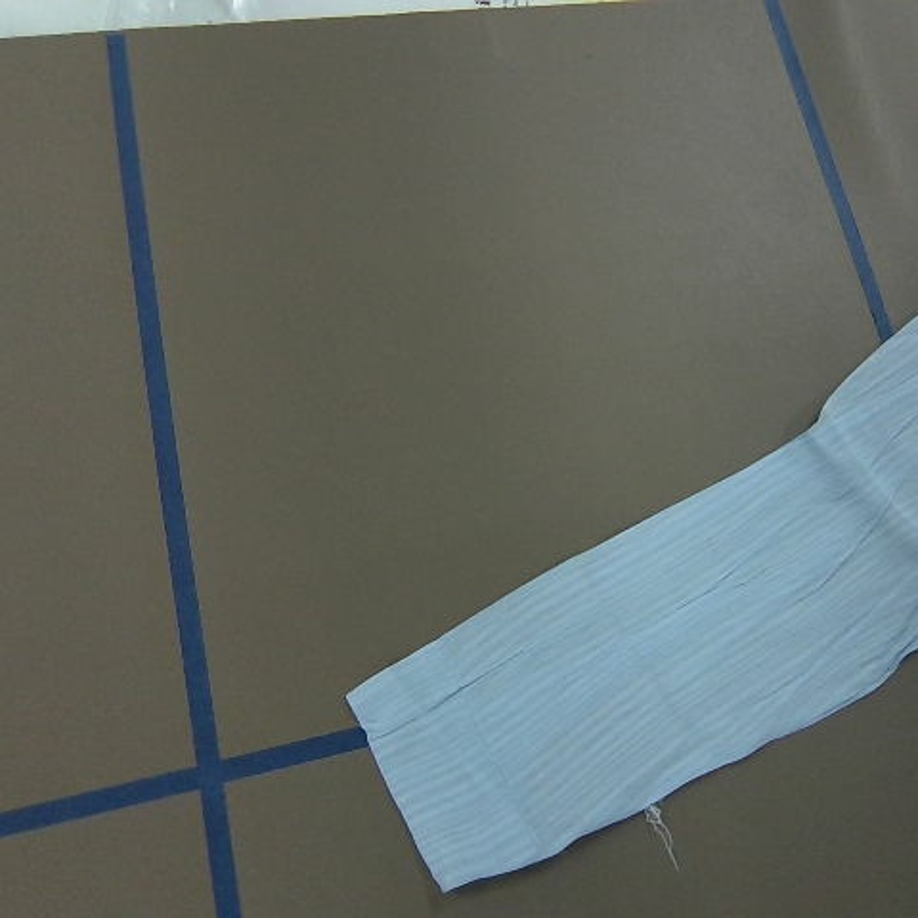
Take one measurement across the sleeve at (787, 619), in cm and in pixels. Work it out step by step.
Real span: about 13.2 cm
Endpoints: (700, 493), (846, 703)
Span in the image = sqrt((846 - 700)^2 + (703 - 493)^2) = 256 px
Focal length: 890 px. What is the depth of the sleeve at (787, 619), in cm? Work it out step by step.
Distance = focal length * real span / span in the image = 890 * 13.2 / 256 = 45.9 cm
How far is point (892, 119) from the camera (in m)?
0.575
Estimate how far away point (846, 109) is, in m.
0.570
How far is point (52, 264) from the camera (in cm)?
44.5
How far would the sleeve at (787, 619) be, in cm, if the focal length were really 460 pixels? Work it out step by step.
Distance = focal length * real span / span in the image = 460 * 13.2 / 256 = 23.7 cm
